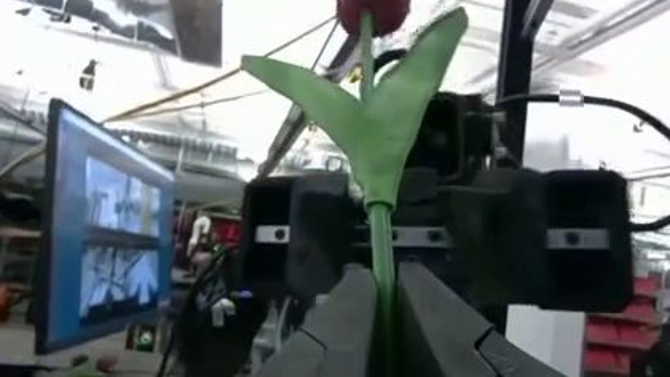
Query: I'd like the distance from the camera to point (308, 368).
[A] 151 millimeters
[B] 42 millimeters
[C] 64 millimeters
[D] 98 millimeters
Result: C
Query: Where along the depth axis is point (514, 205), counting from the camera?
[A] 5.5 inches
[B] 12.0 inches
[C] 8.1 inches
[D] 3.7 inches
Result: C
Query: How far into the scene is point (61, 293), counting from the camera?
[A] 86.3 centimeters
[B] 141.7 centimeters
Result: A
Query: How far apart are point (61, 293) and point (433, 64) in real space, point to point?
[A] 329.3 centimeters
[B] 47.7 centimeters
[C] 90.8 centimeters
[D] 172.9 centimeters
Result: C
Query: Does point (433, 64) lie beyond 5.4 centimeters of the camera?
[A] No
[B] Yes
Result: B
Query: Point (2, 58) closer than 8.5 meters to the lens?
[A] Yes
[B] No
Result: A
